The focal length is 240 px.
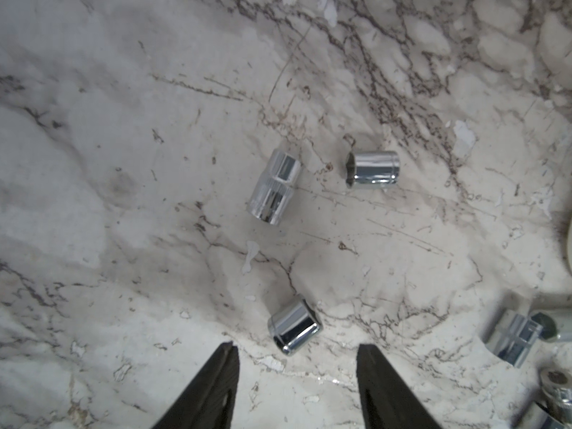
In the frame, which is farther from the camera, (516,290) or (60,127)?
(516,290)

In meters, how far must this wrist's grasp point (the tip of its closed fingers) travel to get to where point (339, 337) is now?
0.046

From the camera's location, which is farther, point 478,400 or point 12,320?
point 478,400

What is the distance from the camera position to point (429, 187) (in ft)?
0.404

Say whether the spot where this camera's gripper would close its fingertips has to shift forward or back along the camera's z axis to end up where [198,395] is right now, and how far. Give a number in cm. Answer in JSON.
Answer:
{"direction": "back", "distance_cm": 2.7}

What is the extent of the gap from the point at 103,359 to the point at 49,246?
0.193ft

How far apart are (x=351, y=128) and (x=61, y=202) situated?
139 millimetres

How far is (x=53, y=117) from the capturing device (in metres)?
0.110

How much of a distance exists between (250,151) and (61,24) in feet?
0.295

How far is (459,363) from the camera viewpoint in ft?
0.455

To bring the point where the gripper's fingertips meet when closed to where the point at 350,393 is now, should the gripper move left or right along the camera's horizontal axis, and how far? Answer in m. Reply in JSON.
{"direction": "right", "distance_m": 0.033}

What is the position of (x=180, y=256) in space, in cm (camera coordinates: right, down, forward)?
(-5.2, 1.9, 12.1)

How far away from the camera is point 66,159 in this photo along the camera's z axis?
0.112 metres

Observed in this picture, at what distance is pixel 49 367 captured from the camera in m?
0.124

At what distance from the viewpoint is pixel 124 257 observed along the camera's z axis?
0.119 metres

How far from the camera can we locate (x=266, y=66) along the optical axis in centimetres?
11.2

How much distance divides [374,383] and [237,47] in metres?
0.134

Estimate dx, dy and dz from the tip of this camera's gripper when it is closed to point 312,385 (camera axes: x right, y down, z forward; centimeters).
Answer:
(1.1, 3.9, 4.0)

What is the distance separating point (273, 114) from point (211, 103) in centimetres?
2.9

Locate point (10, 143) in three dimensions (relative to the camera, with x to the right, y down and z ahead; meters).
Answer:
(-0.119, -0.029, 0.110)

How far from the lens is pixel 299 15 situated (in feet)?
0.360

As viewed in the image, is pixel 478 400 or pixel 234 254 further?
pixel 478 400

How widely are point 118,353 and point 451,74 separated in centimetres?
21.2

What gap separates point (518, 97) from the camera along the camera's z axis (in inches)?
4.71

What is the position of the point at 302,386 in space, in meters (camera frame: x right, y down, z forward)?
(0.009, 0.091, 0.134)
